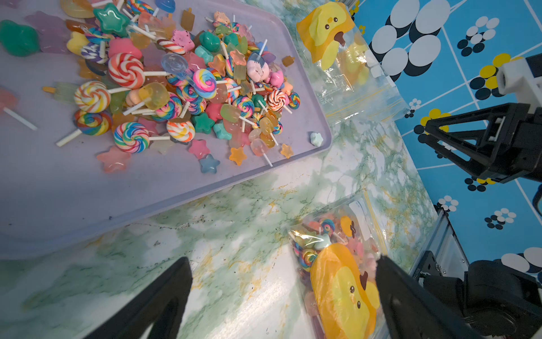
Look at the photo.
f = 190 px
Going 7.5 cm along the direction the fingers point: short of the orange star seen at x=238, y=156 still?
yes

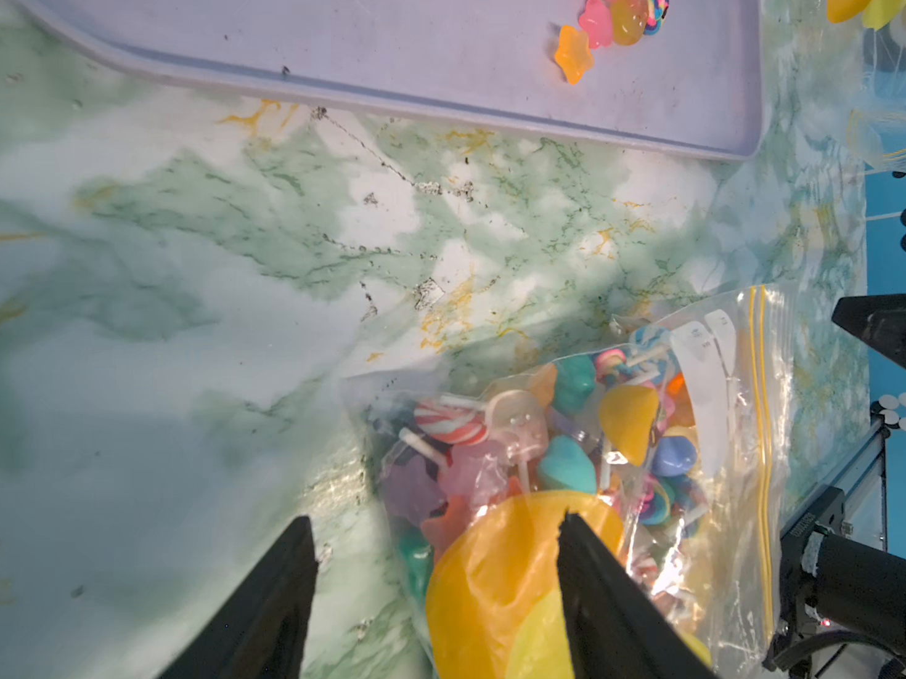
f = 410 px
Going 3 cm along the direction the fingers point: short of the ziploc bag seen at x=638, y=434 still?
yes

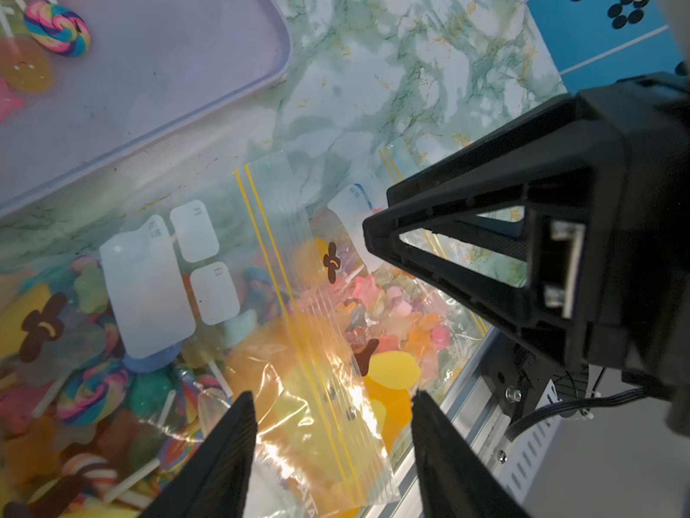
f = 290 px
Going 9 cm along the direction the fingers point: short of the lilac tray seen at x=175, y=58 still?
yes

